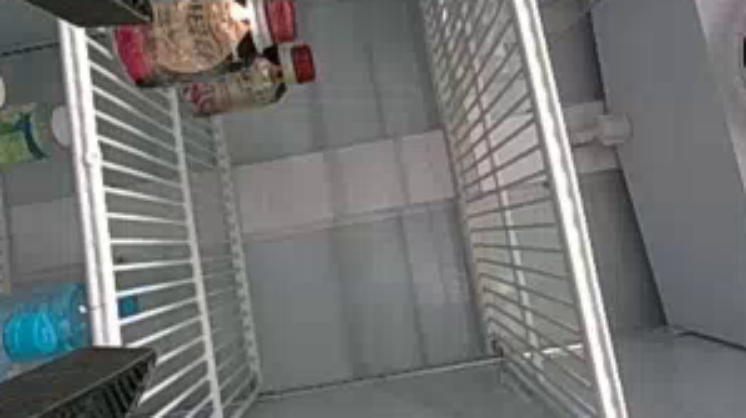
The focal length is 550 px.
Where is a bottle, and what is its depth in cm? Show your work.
Location: (216, 26)
Edges: (119, 51), (294, 18)
Span in pixels = sqrt((294 - 119)**2 + (51 - 18)**2) = 178 px
Real span ~ 12.7 cm
Distance = focal length * real span / span in pixels = 550 * 12.7 / 178 = 39.2 cm
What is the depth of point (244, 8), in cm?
39.0
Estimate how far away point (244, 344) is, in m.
0.637
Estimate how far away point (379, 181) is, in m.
0.656
